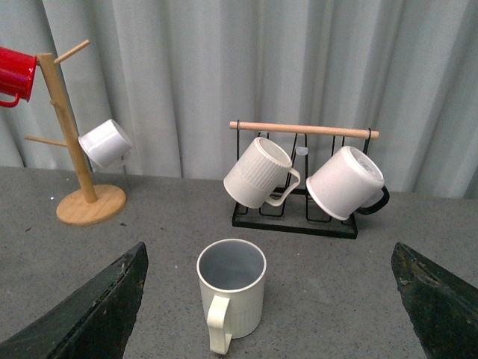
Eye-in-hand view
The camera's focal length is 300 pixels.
**Question:** If someone at the camera is told to take the leftmost of the two, which do they pick, the red mug or the cup?
(1) the red mug (2) the cup
**Answer:** 1

**Question:** With scissors working up from the picture's bottom, which of the cup or the red mug do they reach first?
(1) the red mug (2) the cup
**Answer:** 2

**Question:** Scanning the photo from top to bottom, which of the red mug or the cup would you reach first?
(1) the cup (2) the red mug
**Answer:** 2

**Question:** Suppose the picture is mirrored left-to-right. Is the cup then to the left or right of the red mug?
(1) right (2) left
**Answer:** 2

